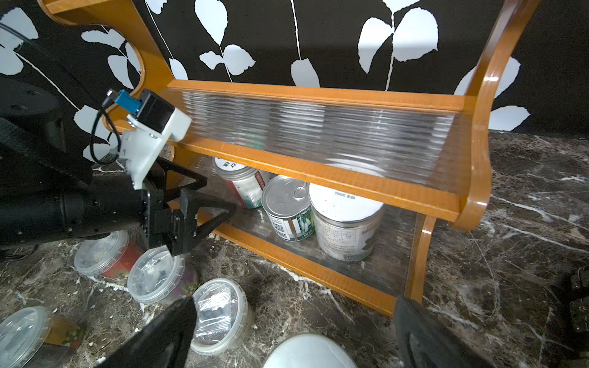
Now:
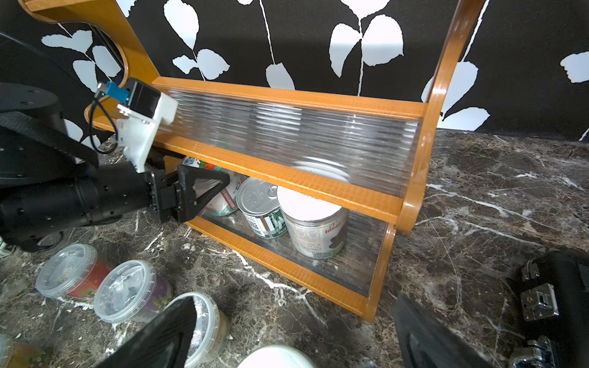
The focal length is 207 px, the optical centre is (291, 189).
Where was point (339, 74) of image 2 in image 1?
[366, 71]
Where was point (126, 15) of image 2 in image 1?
[157, 12]
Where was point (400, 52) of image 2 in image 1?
[434, 47]
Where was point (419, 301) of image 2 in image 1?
[452, 304]
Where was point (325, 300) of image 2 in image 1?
[351, 299]
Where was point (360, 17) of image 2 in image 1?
[393, 10]
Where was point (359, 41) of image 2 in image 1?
[390, 36]
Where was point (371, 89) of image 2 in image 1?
[400, 85]
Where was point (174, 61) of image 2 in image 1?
[201, 56]
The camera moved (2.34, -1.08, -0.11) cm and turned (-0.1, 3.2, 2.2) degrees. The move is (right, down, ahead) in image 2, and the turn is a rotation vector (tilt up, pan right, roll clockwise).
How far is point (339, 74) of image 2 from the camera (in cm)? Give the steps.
Match in image 1: (366, 71)
Lens distortion: small, but non-square pixels can throw off triangulation
Estimated depth ≈ 44.8 cm
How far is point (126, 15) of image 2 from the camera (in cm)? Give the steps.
Match in image 1: (157, 12)
Lens distortion: small, but non-square pixels can throw off triangulation
Estimated depth ≈ 55.4 cm
